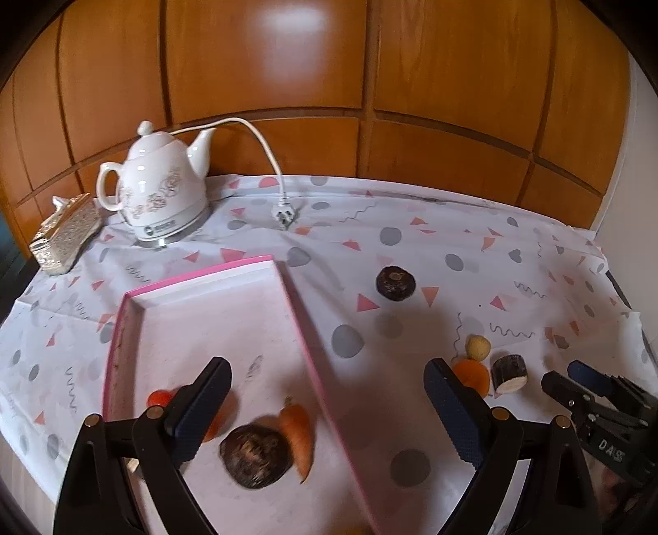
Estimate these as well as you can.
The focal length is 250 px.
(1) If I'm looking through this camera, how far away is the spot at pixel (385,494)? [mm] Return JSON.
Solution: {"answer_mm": 131}
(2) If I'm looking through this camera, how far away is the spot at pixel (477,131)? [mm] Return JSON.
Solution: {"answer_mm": 356}
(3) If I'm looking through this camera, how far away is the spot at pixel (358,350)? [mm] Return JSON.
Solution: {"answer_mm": 207}
